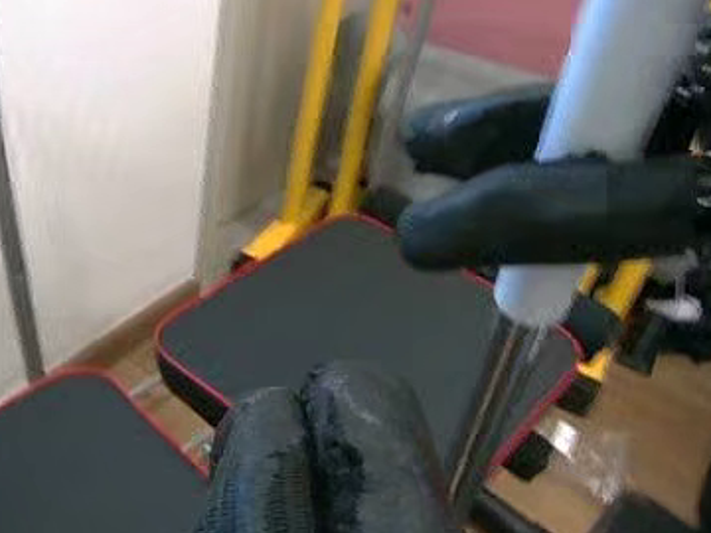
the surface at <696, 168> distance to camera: 18 centimeters
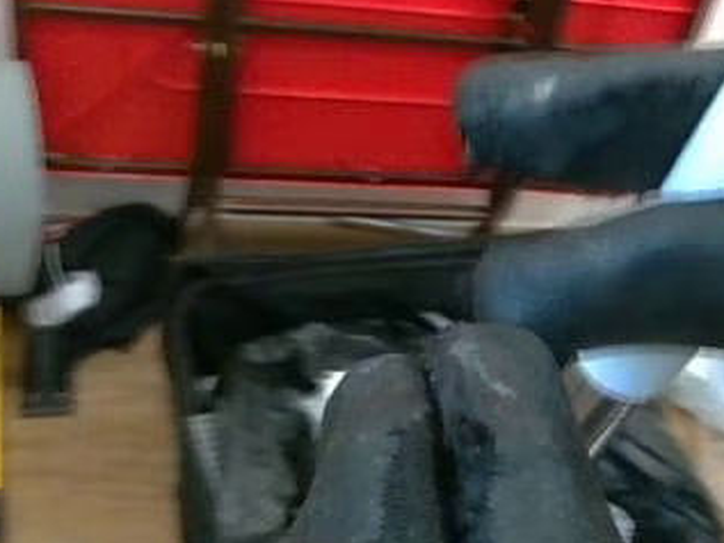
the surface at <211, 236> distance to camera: 110 centimeters
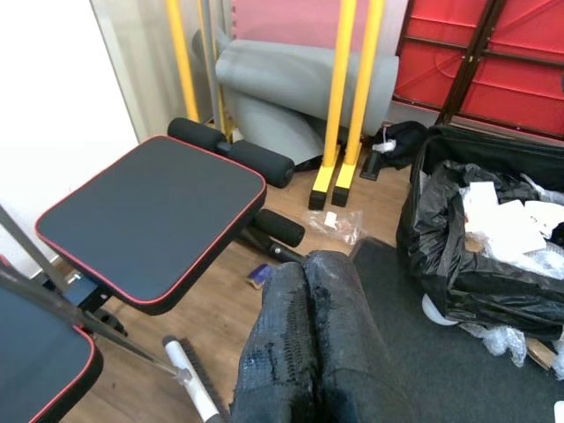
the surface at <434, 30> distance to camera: 106 centimeters
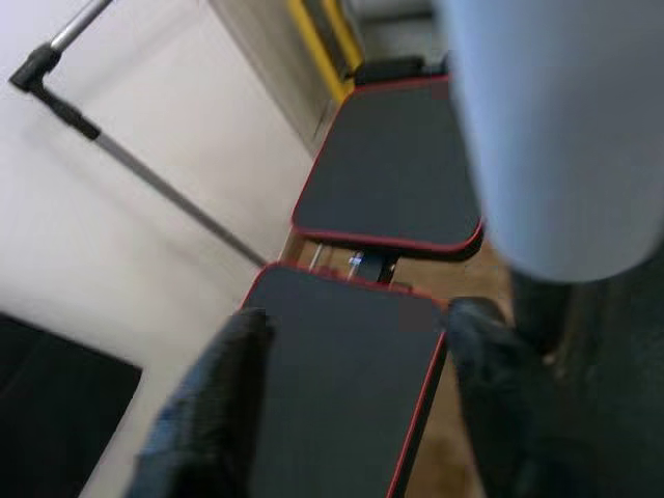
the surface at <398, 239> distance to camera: 51 centimeters
